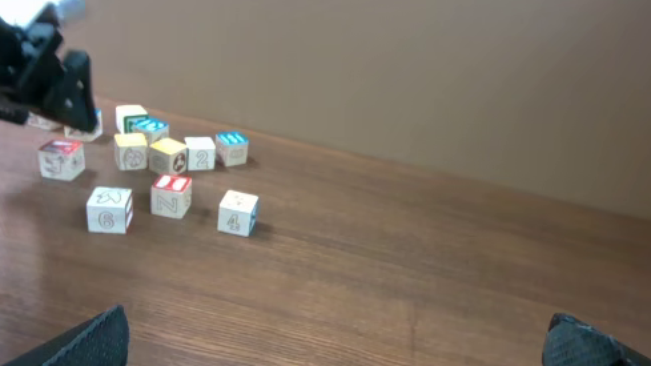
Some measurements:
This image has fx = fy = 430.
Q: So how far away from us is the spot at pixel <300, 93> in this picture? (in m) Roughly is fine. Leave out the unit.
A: 0.60
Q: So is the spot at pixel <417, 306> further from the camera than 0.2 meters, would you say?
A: Yes.
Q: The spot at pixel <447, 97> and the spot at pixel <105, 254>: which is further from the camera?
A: spot at pixel <447, 97>
